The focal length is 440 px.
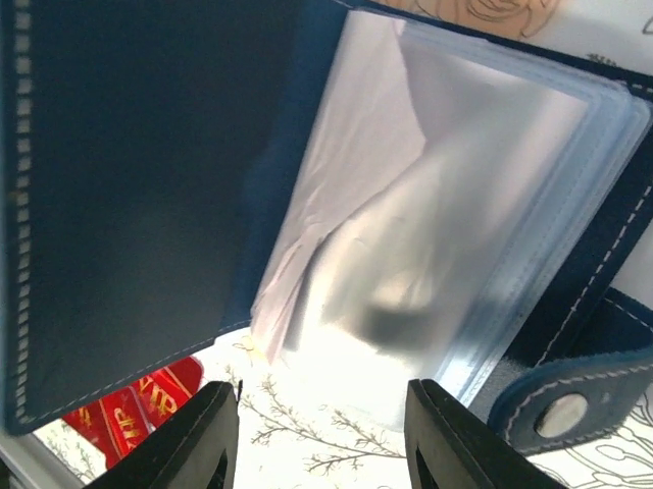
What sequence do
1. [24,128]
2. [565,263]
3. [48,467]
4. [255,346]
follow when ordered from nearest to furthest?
[24,128] → [565,263] → [255,346] → [48,467]

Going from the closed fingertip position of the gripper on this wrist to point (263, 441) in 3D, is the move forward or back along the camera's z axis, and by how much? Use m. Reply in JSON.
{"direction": "forward", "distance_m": 0.072}

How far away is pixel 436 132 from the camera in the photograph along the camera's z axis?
3.44 inches

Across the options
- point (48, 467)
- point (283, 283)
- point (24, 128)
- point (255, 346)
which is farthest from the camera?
point (48, 467)

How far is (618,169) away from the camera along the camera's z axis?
0.08 meters

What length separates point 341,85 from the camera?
101mm

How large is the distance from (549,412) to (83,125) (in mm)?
98

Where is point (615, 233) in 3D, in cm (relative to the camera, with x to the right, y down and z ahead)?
(5.8, -0.2, 8.9)

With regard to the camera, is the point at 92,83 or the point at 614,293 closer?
the point at 92,83

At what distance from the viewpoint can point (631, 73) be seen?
89 millimetres

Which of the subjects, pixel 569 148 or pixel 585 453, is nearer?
pixel 569 148

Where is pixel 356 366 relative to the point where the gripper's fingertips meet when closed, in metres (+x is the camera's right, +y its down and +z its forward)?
(0.007, -0.005, 0.012)

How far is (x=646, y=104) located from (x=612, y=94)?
0.036 ft

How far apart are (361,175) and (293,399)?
0.305ft

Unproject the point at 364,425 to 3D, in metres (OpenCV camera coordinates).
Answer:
(0.012, 0.058, 0.140)

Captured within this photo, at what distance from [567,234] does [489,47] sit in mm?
38

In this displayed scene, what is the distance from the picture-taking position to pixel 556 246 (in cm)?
8.4

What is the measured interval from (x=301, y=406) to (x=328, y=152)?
9.4cm

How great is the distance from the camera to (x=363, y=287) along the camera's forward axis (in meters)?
0.10

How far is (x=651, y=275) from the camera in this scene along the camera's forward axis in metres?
0.09

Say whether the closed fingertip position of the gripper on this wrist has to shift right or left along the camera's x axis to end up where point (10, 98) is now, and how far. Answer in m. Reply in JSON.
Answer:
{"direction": "left", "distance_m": 0.045}

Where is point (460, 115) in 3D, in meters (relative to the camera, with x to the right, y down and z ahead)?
(0.026, -0.025, 0.084)

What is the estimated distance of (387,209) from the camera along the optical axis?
0.310ft

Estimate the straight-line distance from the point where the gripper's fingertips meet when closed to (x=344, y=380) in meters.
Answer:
0.02

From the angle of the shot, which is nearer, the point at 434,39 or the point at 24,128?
the point at 24,128

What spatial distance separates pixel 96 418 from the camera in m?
0.23

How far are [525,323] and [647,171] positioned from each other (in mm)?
38
